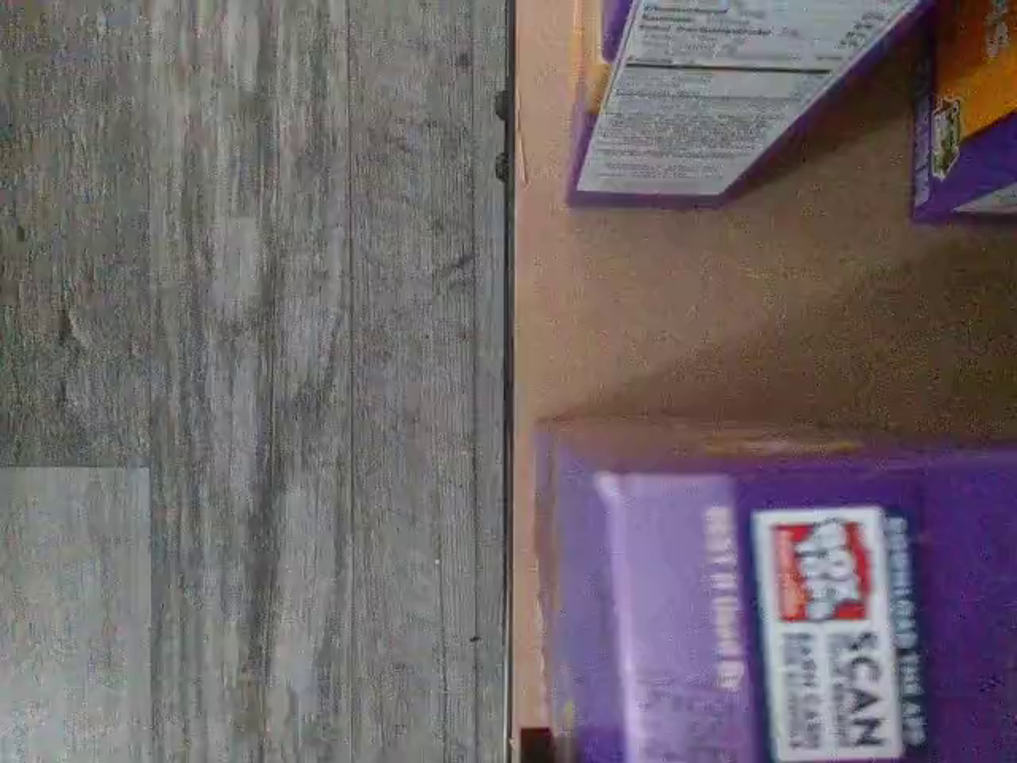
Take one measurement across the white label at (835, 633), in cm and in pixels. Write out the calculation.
Actual size: about 1.2 cm
Endpoints: (765, 640), (891, 629)
Size in the image = sqrt((891 - 765)^2 + (640 - 629)^2) = 126 px
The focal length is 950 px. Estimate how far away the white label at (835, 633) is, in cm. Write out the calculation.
Distance from the camera = focal length * actual size / size in the image = 950 * 1.2 / 126 = 9.0 cm
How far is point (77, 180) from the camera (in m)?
0.365
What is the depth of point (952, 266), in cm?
29.7
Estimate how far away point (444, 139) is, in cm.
36.7
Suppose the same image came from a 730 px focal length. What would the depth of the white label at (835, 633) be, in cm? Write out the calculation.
Distance from the camera = focal length * actual size / size in the image = 730 * 1.2 / 126 = 7.0 cm
